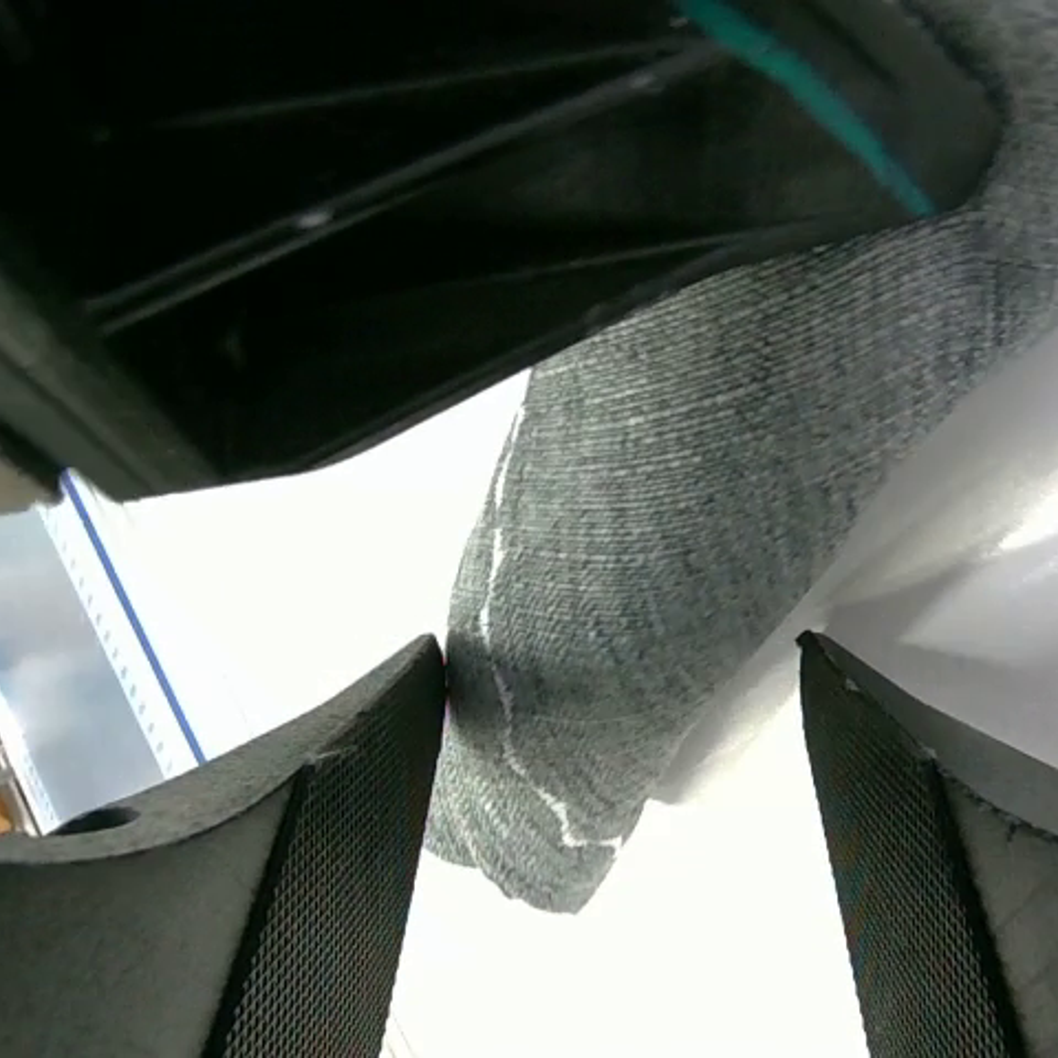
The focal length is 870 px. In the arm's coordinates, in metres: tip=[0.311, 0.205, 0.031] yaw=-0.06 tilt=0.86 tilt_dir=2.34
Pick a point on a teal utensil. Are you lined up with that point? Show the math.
Teal utensil: at (812, 89)
Going straight down, the gripper lands at: (619, 651)
Gap right in the image ~ 0.049 m
Gap up in the image ~ 0.079 m
Image right, in the arm's axes = (cos(yaw), sin(yaw)) = (cos(-0.06), sin(-0.06)) = (0.998, -0.060)
Image up, in the arm's axes = (-sin(yaw), cos(yaw)) = (0.060, 0.998)
Move = gap right * image right + gap up * image up = 0.049 * (0.998, -0.060) + 0.079 * (0.060, 0.998) = (0.054, 0.076) m
Goal = tip + move = (0.311, 0.205) + (0.054, 0.076) = (0.365, 0.281) m
Length of the move = sqrt(0.054**2 + 0.076**2) = 0.093 m
Lined up (within 0.02 m)? 0.093 >= 0.02, so no
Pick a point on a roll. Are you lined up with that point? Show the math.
Roll: at (699, 530)
Going straight down, the gripper lands at: (619, 651)
Gap right in the image ~ 0.031 m
Gap up in the image ~ 0.034 m
Image right, in the arm's axes = (cos(yaw), sin(yaw)) = (cos(-0.06), sin(-0.06)) = (0.998, -0.060)
Image up, in the arm's axes = (-sin(yaw), cos(yaw)) = (0.060, 0.998)
Move = gap right * image right + gap up * image up = 0.031 * (0.998, -0.060) + 0.034 * (0.060, 0.998) = (0.033, 0.032) m
Goal = tip + move = (0.311, 0.205) + (0.033, 0.032) = (0.344, 0.237) m
Length of the move = sqrt(0.033**2 + 0.032**2) = 0.046 m
Lined up (within 0.02 m)? 0.046 >= 0.02, so no
